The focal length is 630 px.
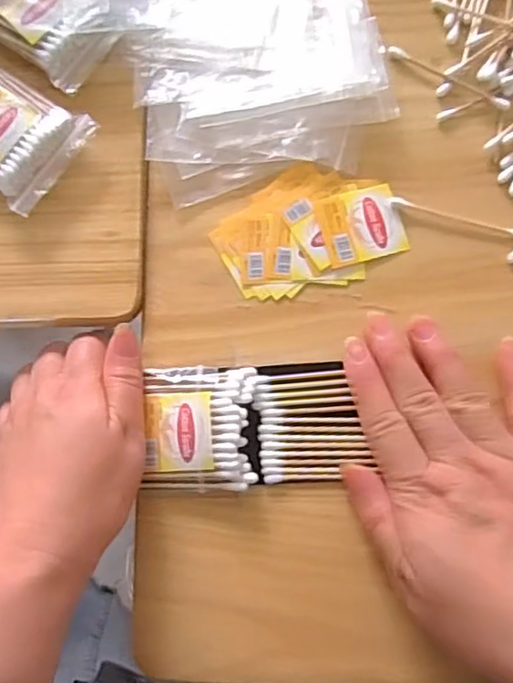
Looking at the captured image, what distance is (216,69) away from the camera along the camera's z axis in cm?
35.1

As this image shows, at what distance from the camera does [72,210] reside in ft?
1.11

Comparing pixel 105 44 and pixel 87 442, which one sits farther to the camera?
pixel 105 44

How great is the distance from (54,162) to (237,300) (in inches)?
4.93

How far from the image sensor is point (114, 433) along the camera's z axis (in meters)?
0.29

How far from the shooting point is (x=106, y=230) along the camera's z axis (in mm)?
339

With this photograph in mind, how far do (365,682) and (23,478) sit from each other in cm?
19.0

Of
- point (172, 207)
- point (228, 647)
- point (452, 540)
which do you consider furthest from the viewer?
point (172, 207)

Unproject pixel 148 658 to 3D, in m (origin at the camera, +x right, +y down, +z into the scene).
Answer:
(-0.054, 0.155, 0.302)

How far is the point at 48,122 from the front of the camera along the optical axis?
13.21 inches

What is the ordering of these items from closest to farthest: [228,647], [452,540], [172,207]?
[452,540], [228,647], [172,207]

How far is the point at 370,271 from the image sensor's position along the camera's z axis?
34.0cm

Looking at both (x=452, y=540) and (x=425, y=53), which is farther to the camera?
(x=425, y=53)

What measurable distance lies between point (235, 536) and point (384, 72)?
257 millimetres

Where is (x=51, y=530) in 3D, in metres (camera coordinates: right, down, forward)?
(-0.088, 0.081, 0.260)

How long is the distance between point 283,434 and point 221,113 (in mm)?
179

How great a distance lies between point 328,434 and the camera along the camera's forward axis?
32.0 cm

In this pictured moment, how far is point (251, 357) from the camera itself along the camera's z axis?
334 mm

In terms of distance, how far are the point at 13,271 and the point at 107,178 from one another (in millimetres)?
74

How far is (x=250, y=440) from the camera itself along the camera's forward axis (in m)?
0.32

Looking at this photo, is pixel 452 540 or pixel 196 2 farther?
pixel 196 2

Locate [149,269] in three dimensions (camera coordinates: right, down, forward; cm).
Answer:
(-6.0, -4.0, 34.2)

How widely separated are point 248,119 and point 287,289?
97 mm
